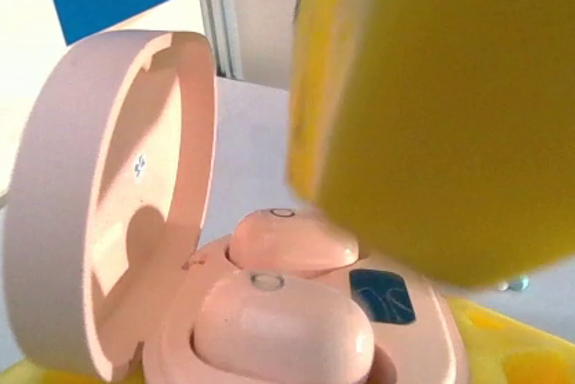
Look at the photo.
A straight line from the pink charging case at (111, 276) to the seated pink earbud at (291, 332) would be 2.8 cm long.
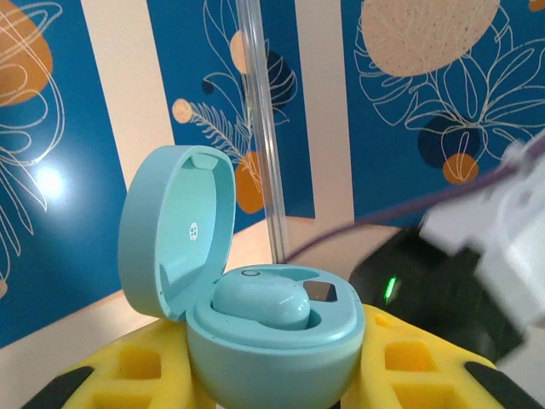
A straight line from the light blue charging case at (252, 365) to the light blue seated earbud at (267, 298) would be 1.3 cm long.
